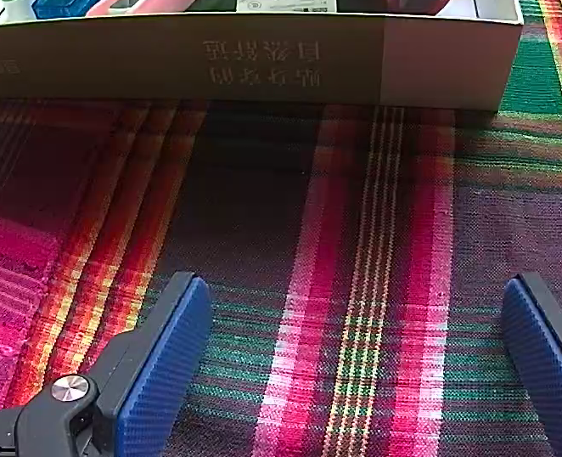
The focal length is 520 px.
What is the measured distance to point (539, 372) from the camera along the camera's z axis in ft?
0.293

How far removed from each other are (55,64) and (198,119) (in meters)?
0.052

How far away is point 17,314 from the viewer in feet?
0.438

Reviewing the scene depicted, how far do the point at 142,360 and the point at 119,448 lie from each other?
19 millimetres

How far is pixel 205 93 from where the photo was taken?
15.7 cm

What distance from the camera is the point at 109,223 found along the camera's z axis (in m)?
0.145

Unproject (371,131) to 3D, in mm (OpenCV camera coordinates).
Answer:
(26, -28, 149)

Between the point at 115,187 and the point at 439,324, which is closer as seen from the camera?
the point at 439,324

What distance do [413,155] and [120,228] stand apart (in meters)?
0.086

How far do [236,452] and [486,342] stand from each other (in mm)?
63

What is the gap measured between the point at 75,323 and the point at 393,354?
81mm

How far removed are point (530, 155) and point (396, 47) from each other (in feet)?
0.167

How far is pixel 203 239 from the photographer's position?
139mm

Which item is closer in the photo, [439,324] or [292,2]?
[439,324]

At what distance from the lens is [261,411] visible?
115mm

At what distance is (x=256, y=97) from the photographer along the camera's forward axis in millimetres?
157

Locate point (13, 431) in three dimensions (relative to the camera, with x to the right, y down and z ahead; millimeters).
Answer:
(-46, 35, 75)

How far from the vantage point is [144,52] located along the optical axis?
145 millimetres

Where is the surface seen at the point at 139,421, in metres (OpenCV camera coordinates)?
(-0.024, 0.032, 0.081)

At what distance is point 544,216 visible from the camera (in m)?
0.129
